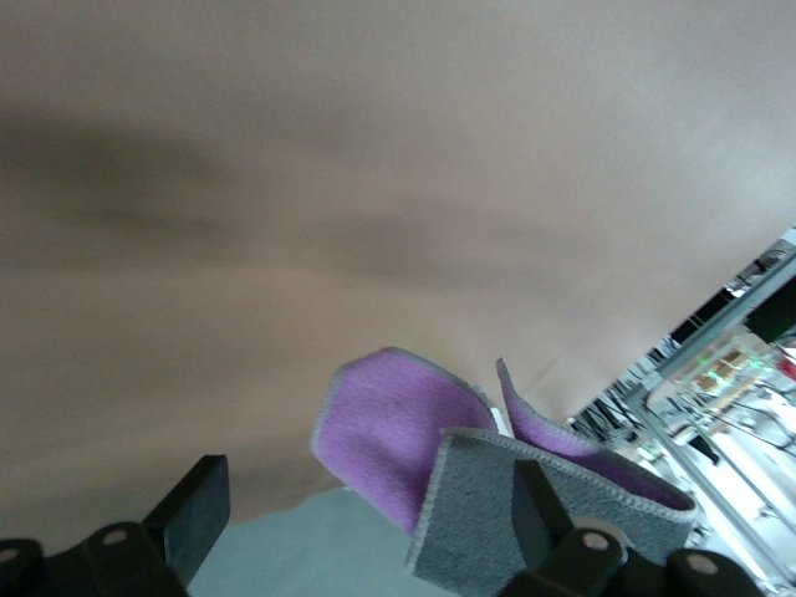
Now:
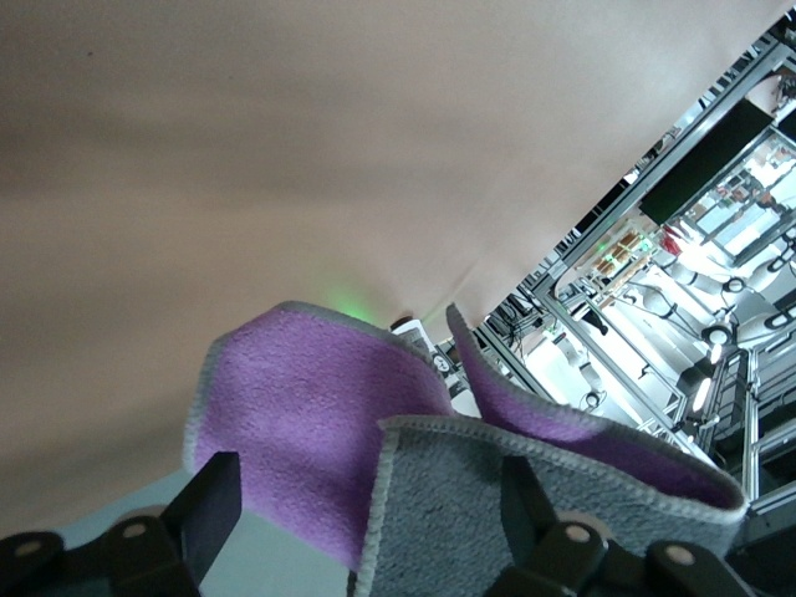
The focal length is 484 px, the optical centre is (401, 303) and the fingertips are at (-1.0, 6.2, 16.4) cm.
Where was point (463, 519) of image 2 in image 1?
[491, 502]
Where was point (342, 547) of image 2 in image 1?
[406, 515]
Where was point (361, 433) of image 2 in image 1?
[428, 441]
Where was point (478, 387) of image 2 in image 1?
[511, 415]
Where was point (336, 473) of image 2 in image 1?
[408, 467]
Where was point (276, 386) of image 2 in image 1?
[375, 400]
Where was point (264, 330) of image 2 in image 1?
[371, 362]
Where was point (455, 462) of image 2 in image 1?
[489, 461]
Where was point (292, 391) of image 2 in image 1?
[386, 405]
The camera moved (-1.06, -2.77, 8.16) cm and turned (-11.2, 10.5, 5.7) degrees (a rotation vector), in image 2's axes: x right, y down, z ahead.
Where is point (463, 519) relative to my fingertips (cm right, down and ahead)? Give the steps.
In image 1: (491, 502)
Lens distortion: small
With the camera's turn undone = (491, 502) rotated by (11.2, -10.5, -5.7) degrees = (412, 391)
Shift in y = 391 − 519 = -128 px
Pixels from centre = 391 − 303 = 88 px
Depth = (focal length × move down − pixels from centre × move ahead) ÷ shift = (484 × (-2.77) − 88 × 8.16) ÷ (-128) = (-1340.68 − 718.08) ÷ (-128) = -2058.76 ÷ (-128) = 16.1 cm
Right of the camera = (x − centre x) × depth ÷ focal length = (463 − 401) × 16.1 ÷ 484 = 2.1 cm
Down from the camera = (y − centre y) × depth ÷ focal length = (519 − 303) × 16.1 ÷ 484 = 7.2 cm
Offset = (right, down, depth) − fingertips = (2.1, 7.2, 16.1) − (-1.0, 6.2, 16.4) = (3.1, 1.0, -0.3) cm
If I closed now, would that point be between the fingertips? maybe
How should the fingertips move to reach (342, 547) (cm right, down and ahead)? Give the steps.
In image 1: (406, 515)
Lens distortion: small
With the camera's turn undone = (406, 515) rotated by (11.2, -10.5, -5.7) degrees = (334, 414)
Shift in y = 414 − 547 = -133 px
Pixels from centre = 414 − 303 = 111 px
Depth = (focal length × move down − pixels from centre × move ahead) ÷ shift = (484 × (-2.77) − 111 × 8.16) ÷ (-133) = (-1340.68 − 905.76) ÷ (-133) = -2246.44 ÷ (-133) = 16.9 cm
Right of the camera = (x − centre x) × depth ÷ focal length = (342 − 401) × 16.9 ÷ 484 = -2.1 cm
Down from the camera = (y − centre y) × depth ÷ focal length = (547 − 303) × 16.9 ÷ 484 = 8.5 cm
Offset = (right, down, depth) − fingertips = (-2.1, 8.5, 16.9) − (-1.0, 6.2, 16.4) = (-1.1, 2.3, 0.5) cm
If I closed now, would that point be between the fingertips? no
